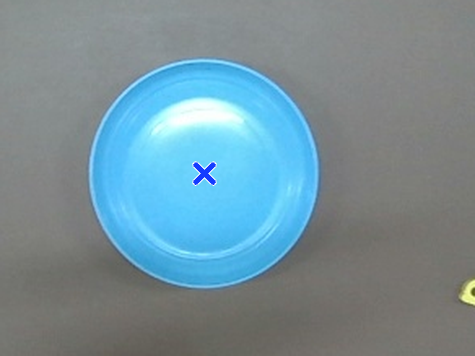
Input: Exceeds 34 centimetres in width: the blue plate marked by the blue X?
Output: no
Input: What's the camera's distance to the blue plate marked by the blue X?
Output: approximately 56.7 centimetres
